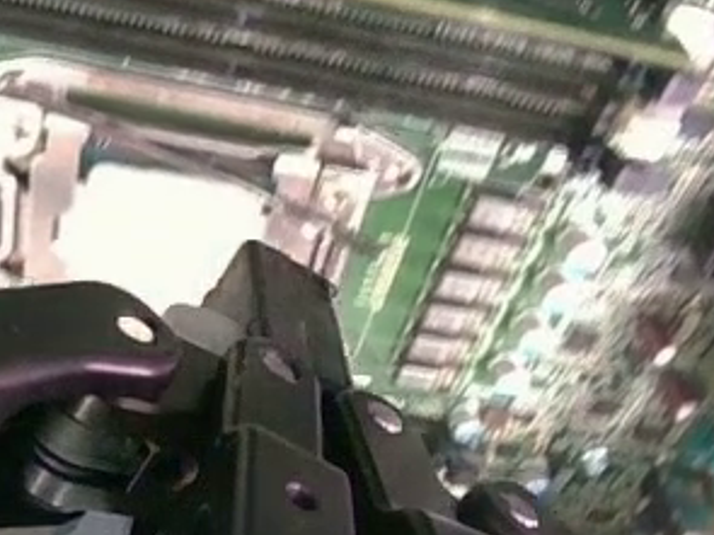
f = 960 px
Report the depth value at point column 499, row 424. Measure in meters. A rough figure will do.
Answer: I'd say 0.27 meters.
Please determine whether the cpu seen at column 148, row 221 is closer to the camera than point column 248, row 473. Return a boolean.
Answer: False
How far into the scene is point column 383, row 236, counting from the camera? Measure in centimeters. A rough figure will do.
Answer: 23 centimeters, roughly.
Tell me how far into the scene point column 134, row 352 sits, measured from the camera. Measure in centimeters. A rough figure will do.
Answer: Estimated at 11 centimeters.
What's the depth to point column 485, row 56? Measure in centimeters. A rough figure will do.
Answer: It's roughly 20 centimeters from the lens.
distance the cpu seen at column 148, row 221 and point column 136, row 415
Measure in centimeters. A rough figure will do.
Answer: It's about 11 centimeters.
